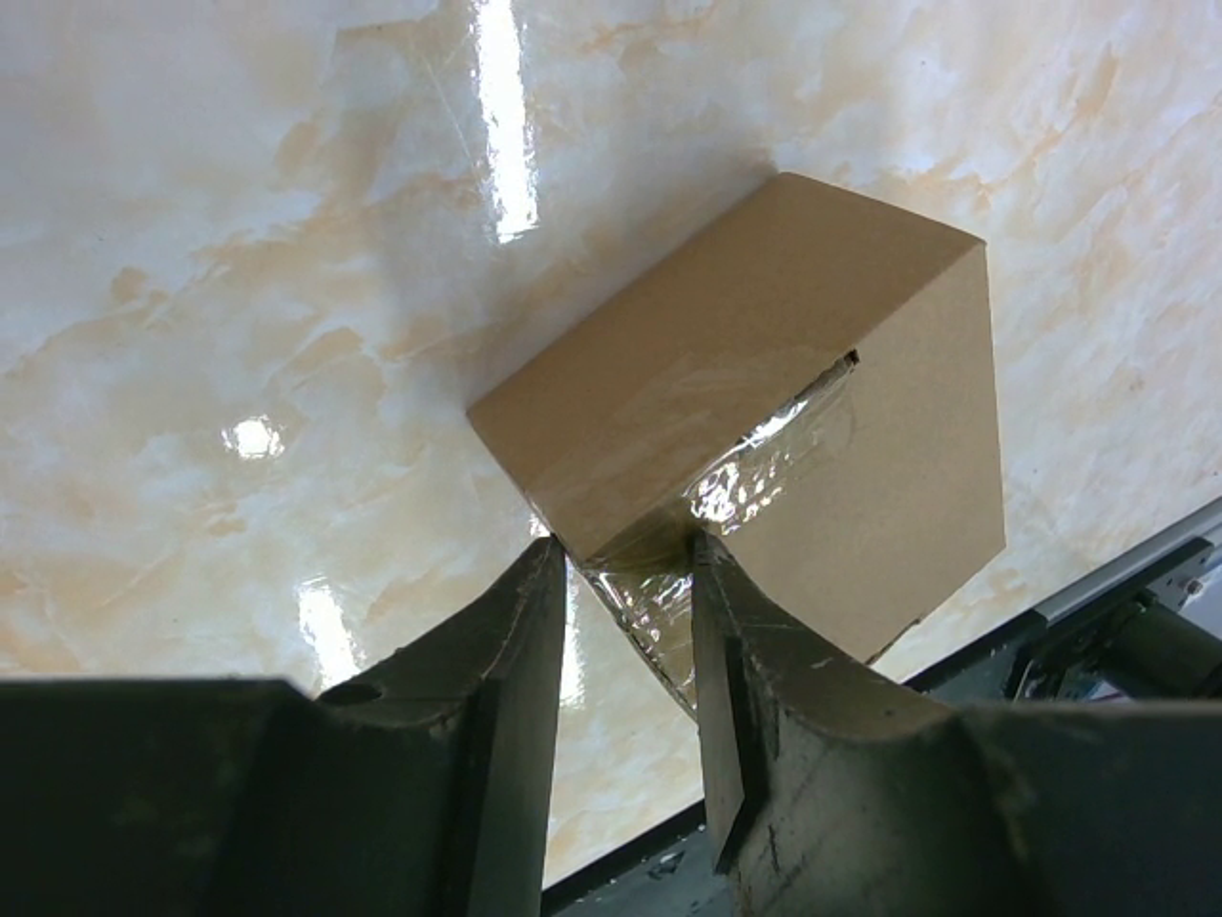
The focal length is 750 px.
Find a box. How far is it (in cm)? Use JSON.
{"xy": [829, 285], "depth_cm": 15.1}
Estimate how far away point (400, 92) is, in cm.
13.6
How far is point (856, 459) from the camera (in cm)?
15.7
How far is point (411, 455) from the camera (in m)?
0.17
